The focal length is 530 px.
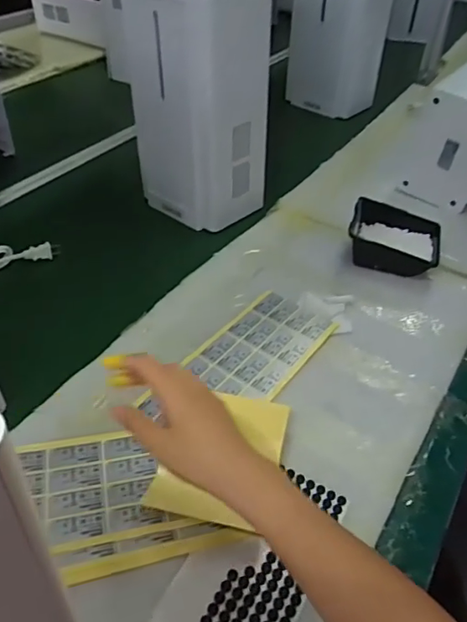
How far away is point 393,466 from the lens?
59.0 centimetres

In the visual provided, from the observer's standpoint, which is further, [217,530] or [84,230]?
[84,230]

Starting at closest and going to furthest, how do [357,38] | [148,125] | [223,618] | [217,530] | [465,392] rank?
[223,618] → [217,530] → [465,392] → [148,125] → [357,38]

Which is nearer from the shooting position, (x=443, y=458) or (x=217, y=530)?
(x=217, y=530)

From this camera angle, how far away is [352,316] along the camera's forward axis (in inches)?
29.27

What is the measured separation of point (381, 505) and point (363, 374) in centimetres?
15.1

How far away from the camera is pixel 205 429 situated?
418 millimetres

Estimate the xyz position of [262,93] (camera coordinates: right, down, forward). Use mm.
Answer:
(46, -338, 826)

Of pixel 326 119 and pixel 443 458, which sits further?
pixel 326 119

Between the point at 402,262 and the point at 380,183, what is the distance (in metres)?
0.330

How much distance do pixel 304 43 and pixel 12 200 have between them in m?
0.787

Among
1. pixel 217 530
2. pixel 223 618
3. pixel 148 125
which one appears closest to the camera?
pixel 223 618

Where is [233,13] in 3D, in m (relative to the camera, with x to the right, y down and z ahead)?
(0.000, -0.403, 0.723)

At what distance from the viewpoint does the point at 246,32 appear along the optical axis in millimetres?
750

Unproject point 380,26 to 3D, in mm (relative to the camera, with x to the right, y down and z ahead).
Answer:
(328, -635, 1185)

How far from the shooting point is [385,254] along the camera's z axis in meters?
0.840

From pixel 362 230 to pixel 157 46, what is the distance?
419 millimetres

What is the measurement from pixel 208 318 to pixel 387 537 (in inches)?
13.79

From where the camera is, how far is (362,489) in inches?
23.99

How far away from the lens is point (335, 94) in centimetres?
128.7

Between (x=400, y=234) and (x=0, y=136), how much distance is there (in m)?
0.825

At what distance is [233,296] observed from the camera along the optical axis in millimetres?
765

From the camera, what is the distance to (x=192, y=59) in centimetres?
73.6
